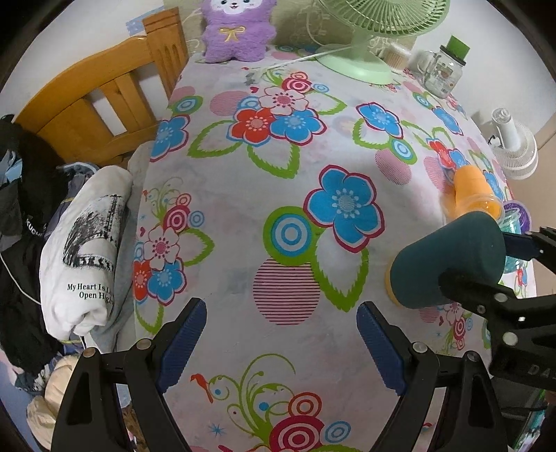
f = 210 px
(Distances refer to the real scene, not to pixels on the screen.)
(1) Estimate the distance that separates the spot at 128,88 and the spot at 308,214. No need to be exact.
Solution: Measured in 3D, the distance from the spot at 128,88 to the spot at 308,214 is 537 mm.
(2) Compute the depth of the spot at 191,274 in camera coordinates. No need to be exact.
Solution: The distance between the lens and the spot at 191,274 is 178 mm.
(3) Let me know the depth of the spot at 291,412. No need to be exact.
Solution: The z-distance from the camera to the spot at 291,412 is 145 mm.
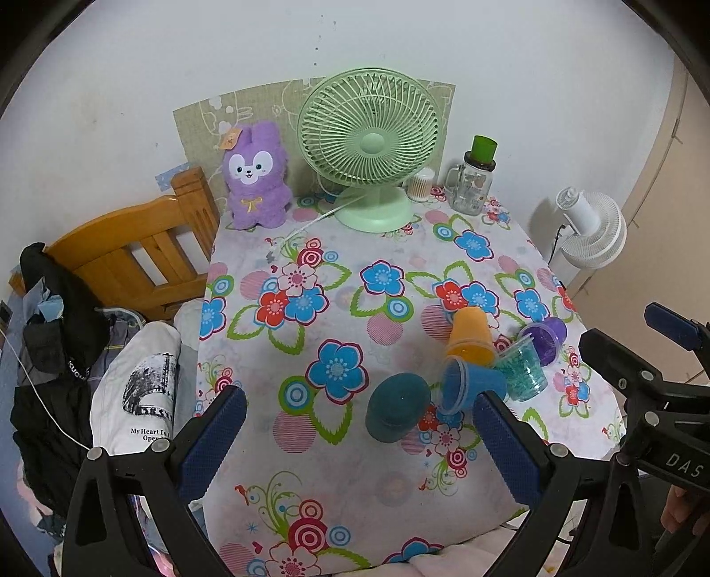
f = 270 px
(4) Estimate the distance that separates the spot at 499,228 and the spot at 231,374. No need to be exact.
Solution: Measured in 3D, the distance from the spot at 499,228 to the spot at 231,374 is 626 mm.
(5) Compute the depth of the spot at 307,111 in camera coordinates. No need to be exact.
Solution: The distance between the lens and the spot at 307,111 is 300 mm.
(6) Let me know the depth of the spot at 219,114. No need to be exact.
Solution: The z-distance from the camera to the spot at 219,114 is 390 mm.
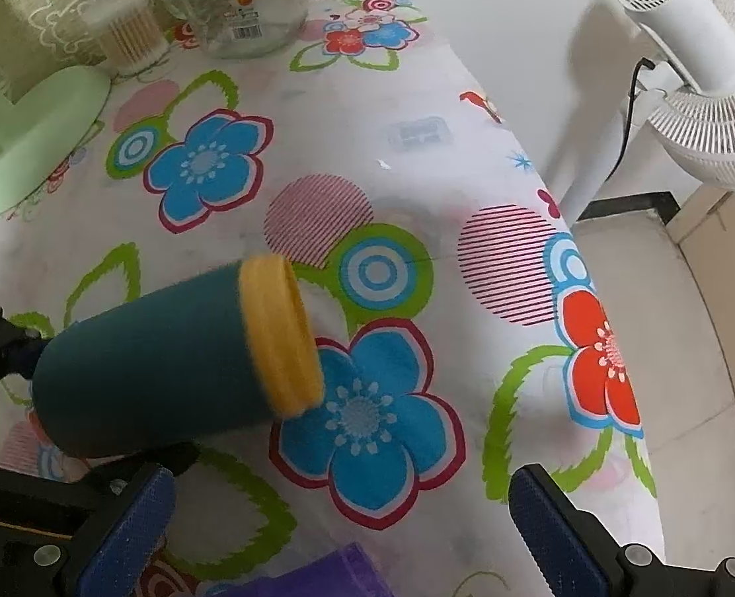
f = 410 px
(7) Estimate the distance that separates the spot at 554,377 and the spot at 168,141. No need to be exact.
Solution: Measured in 3D, the distance from the spot at 554,377 to the spot at 168,141 is 265 mm.
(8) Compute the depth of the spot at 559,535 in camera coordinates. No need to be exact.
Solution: The distance between the lens and the spot at 559,535 is 76 mm.
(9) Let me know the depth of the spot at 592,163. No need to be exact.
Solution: The z-distance from the camera to the spot at 592,163 is 497 mm.
